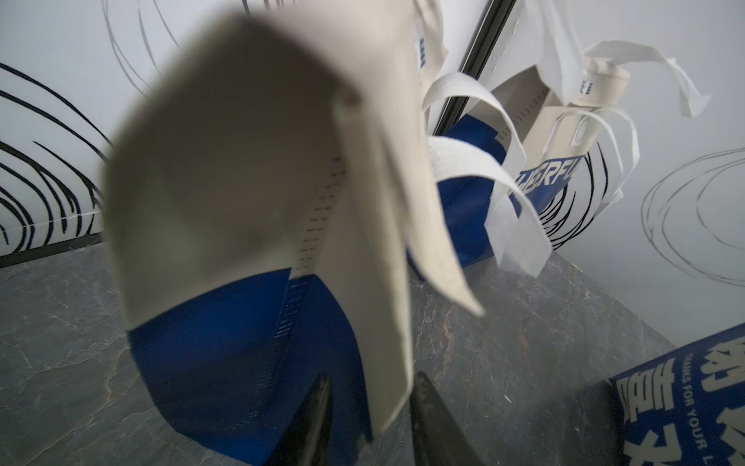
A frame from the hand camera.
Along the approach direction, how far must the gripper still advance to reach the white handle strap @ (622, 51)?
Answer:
~21.1 cm.
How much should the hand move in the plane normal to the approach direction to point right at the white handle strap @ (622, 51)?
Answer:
22.3 cm right / 12.1 cm up.
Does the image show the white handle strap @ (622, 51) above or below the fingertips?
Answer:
Above.
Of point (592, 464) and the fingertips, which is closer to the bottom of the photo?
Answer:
Point (592, 464).
